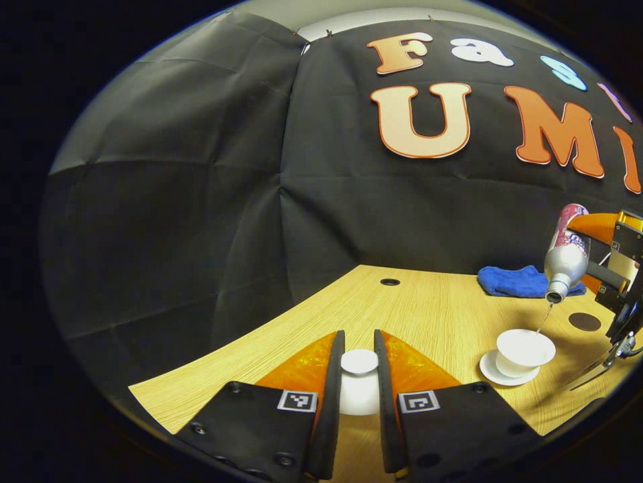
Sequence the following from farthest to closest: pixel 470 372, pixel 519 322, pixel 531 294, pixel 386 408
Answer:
pixel 531 294 → pixel 519 322 → pixel 470 372 → pixel 386 408

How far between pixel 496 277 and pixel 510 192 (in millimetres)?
290

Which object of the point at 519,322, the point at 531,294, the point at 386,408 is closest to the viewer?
the point at 386,408

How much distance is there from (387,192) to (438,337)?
51.0 centimetres

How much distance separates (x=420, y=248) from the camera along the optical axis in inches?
25.02

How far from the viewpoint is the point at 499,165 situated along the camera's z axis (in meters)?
0.423

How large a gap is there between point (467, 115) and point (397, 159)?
0.956ft

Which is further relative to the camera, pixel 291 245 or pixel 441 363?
pixel 291 245

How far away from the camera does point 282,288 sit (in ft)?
2.430

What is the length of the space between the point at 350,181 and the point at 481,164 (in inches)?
16.78

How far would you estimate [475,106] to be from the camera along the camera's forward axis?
398 millimetres

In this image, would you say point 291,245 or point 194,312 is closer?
point 194,312

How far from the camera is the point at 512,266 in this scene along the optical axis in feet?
1.541

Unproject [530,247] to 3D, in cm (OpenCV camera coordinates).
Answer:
(62.8, 1.7, 42.2)

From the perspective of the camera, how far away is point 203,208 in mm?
471

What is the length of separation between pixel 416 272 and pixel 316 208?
16.38 inches

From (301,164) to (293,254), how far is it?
0.360m

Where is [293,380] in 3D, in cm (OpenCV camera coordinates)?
(-1.7, 7.5, 8.3)

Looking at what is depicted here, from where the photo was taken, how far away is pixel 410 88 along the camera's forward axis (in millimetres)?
495

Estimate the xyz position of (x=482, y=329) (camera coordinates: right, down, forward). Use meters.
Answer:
(0.281, 0.180, 0.273)

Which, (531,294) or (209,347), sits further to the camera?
(209,347)

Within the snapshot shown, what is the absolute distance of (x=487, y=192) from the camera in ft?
1.551

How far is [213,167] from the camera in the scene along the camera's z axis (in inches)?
18.83
